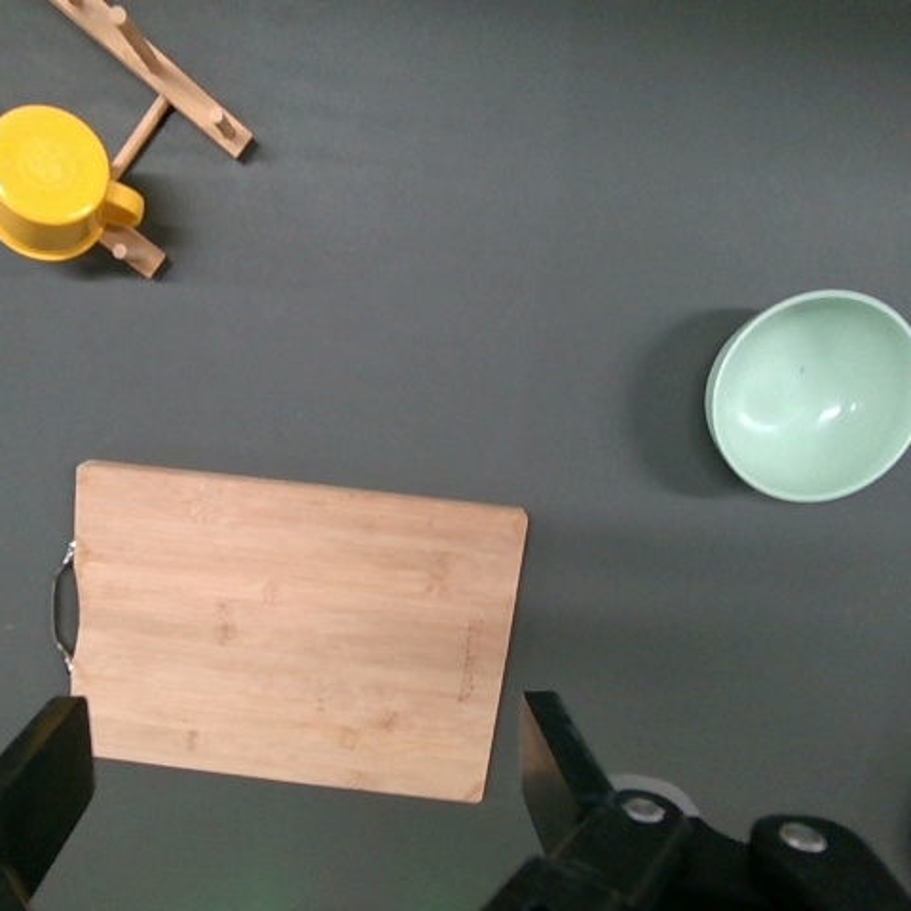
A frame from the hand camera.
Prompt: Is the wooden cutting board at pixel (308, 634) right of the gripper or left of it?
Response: left

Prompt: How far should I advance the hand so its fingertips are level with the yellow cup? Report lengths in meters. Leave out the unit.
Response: 0.262

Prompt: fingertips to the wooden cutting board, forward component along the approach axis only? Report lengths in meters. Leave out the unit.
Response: 0.382

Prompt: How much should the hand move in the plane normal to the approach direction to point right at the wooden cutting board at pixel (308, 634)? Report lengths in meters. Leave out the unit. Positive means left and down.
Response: 0.025, 0.101

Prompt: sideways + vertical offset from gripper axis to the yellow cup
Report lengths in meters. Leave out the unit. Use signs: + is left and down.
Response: 0.159, -0.190

